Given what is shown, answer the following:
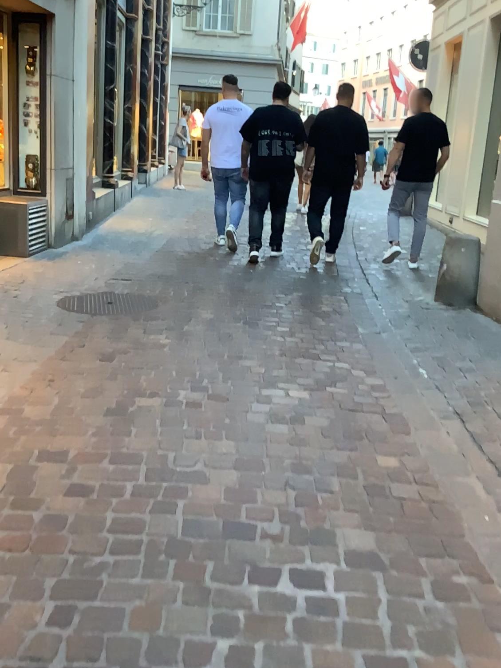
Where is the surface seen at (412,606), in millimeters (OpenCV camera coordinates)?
(449, 750, 1990)

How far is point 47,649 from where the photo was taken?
174 cm

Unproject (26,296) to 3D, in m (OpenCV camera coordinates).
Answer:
(-1.57, -0.26, 5.00)

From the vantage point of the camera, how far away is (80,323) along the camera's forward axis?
14.6ft

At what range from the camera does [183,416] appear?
3153 mm

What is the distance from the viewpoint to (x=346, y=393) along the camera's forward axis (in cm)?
365

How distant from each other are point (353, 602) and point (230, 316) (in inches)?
116

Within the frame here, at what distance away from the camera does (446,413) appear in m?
3.47

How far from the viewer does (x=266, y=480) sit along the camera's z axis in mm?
2636

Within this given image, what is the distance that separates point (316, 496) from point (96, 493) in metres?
0.76

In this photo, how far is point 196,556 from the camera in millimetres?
2137

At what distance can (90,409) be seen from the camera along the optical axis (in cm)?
318

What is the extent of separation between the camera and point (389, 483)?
2691 mm

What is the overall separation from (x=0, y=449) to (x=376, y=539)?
4.79ft

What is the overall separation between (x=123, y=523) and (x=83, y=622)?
1.60 feet

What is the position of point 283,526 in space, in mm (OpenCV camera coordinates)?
(107, 624, 2340)
